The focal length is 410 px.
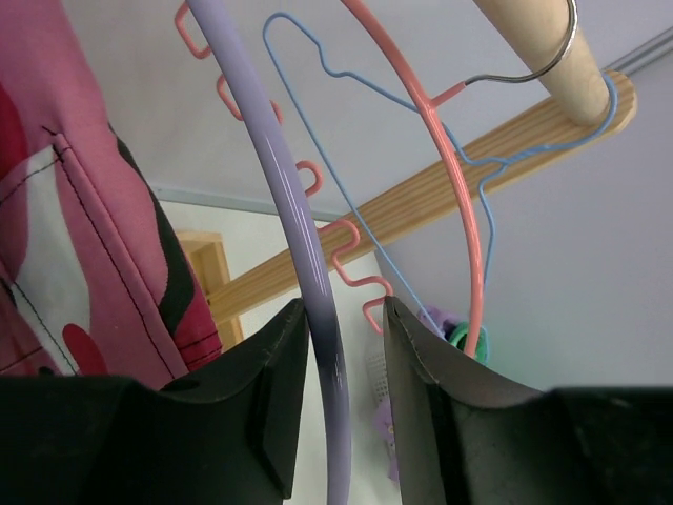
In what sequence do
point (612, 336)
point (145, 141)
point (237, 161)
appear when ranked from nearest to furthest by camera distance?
point (145, 141)
point (237, 161)
point (612, 336)

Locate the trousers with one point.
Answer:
[74,210]

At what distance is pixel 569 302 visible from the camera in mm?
815

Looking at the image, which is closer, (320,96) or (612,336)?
(320,96)

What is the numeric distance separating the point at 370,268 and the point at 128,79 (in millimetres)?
688

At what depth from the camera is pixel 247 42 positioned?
46.6 cm

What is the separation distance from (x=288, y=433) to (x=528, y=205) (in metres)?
0.885

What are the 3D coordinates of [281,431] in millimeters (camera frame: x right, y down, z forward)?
(-13, 39, 88)

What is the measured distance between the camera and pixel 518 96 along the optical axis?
0.778 meters

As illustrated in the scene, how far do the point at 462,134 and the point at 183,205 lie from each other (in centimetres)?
56.8

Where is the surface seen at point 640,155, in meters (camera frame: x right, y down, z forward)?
(0.546, -0.179, 0.742)

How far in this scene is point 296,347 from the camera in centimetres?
11.4

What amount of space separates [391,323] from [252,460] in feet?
0.216

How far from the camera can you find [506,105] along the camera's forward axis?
79.8 centimetres

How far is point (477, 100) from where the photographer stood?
2.445ft

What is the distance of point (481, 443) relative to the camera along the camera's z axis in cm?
4.8

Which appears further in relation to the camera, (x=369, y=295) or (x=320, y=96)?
(x=369, y=295)

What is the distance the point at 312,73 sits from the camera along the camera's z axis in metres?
0.546
